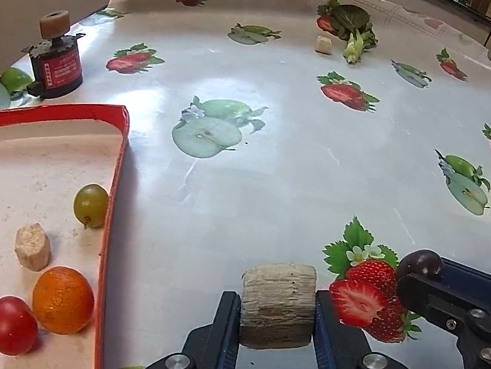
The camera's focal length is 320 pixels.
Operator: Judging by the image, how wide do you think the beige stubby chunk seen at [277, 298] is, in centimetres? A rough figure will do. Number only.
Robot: 3
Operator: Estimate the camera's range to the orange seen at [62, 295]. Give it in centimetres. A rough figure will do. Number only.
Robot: 13
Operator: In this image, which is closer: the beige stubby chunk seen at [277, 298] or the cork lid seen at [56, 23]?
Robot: beige stubby chunk
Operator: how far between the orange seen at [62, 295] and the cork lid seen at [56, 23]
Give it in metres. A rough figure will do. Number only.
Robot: 0.27
